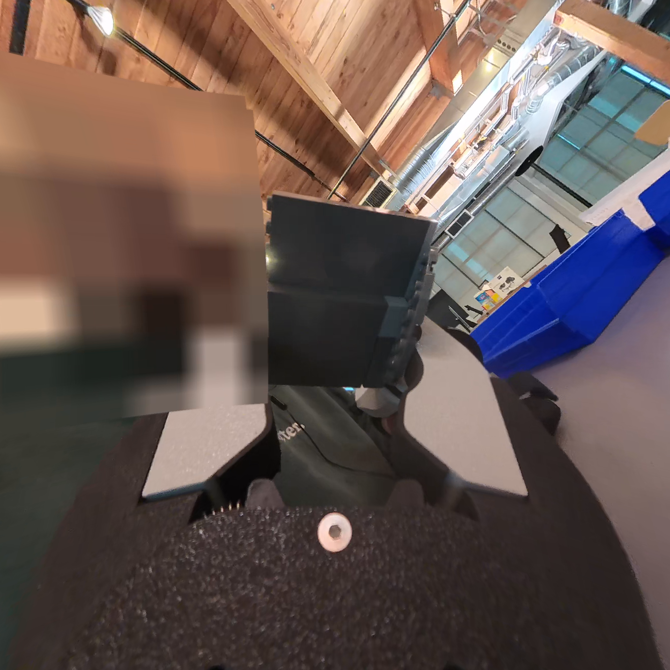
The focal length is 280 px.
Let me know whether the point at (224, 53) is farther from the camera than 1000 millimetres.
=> Yes.
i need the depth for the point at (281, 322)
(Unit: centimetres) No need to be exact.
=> Roughly 11 centimetres.
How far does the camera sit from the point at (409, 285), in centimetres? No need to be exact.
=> Roughly 11 centimetres.
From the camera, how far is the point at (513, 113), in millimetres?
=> Roughly 4565 millimetres.
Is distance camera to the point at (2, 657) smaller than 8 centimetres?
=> No.
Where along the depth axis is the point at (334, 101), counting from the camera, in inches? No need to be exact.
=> Roughly 101 inches.
